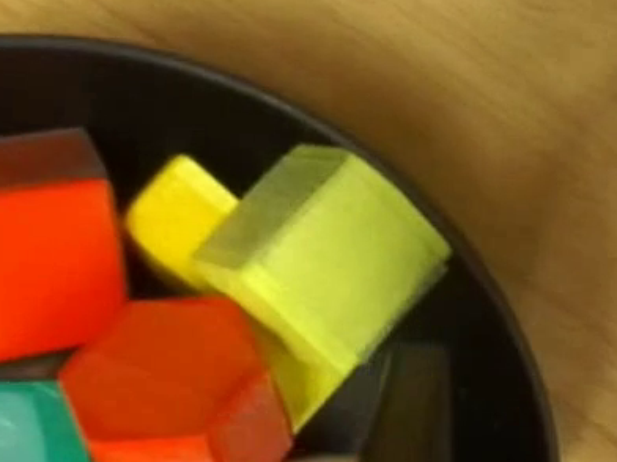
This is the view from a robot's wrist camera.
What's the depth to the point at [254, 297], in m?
0.221
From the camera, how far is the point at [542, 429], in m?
0.210
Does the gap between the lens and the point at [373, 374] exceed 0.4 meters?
No.
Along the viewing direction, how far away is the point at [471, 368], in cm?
24.4
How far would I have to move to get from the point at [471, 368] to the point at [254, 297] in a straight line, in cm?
5.2
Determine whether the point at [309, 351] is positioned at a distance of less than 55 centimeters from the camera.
Yes.
